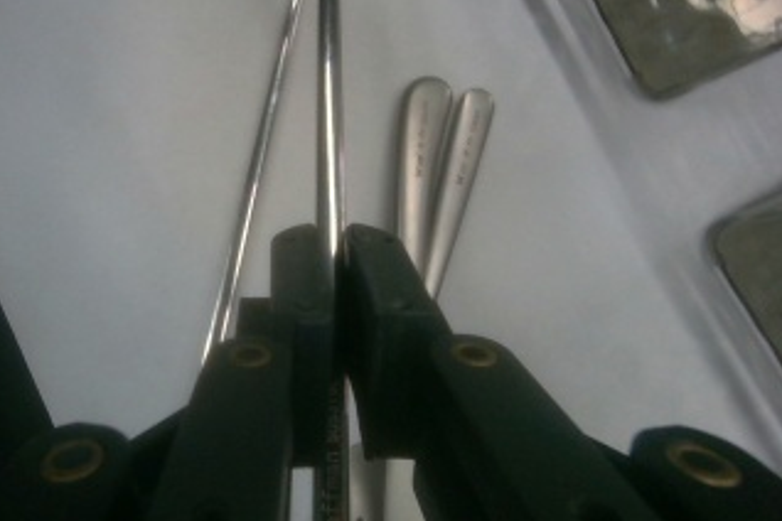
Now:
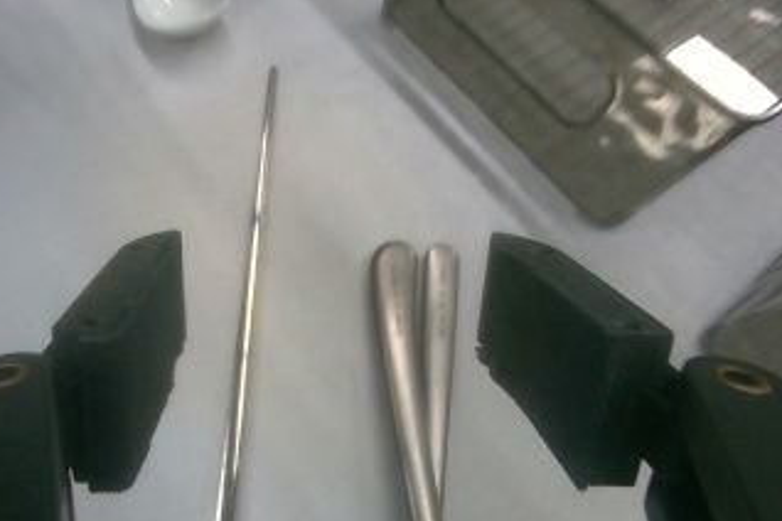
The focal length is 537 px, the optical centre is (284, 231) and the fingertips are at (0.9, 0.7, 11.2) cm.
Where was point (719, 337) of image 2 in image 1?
[729, 230]
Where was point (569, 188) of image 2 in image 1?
[630, 50]
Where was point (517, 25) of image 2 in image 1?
out of view
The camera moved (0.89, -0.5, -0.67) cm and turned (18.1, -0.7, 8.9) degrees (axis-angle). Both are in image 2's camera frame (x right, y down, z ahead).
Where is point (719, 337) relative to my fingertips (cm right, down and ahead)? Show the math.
Same point in image 1: (729, 230)
Lens distortion: small
With the camera's turn undone = (729, 230) rotated by (-18.1, 0.7, -8.9) degrees = (761, 331)
Shift in x = 761 - 719 = 42 px
Pixels from centre = 761 - 284 = 477 px
Depth = (focal length * move right - pixels from centre * move ahead) / shift = (537 * 0.89 - 477 * (-0.67)) / 42 = (477.93 - (-319.59)) / 42 = 797.52 / 42 = 19.0 cm
Right of the camera ≈ 15.6 cm
Down from the camera ≈ 3.8 cm
From the fingertips = (right, down, depth) - fingertips = (15.6, 3.8, 19.0) - (0.9, 0.7, 11.2) = (14.7, 3.1, 7.8) cm
Between the fingers? no
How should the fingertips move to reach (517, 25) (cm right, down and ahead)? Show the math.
Same point in image 1: out of view, so can't triangulate
Depth ≈ 20.0 cm
Right of the camera = (x - centre x) * depth / focal length = (517 - 284) * 20.0 / 537 = 8.7 cm
Down from the camera = (y - centre y) * depth / focal length = (25 - 231) * 20.0 / 537 = -7.7 cm
From the fingertips = (right, down, depth) - fingertips = (8.7, -7.7, 20.0) - (0.9, 0.7, 11.2) = (7.8, -8.4, 8.8) cm
Between the fingers? no
